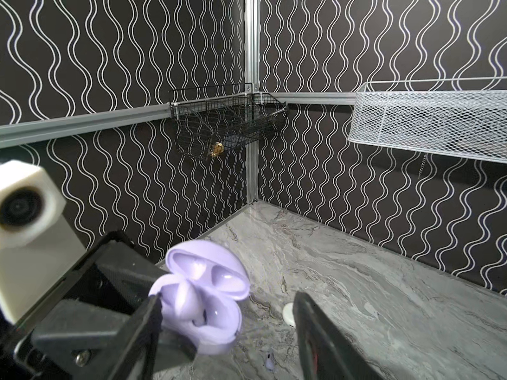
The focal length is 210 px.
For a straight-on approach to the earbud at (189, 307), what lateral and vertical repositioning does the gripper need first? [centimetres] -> 1.7 left, then 0.5 down
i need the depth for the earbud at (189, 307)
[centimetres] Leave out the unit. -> 9.9
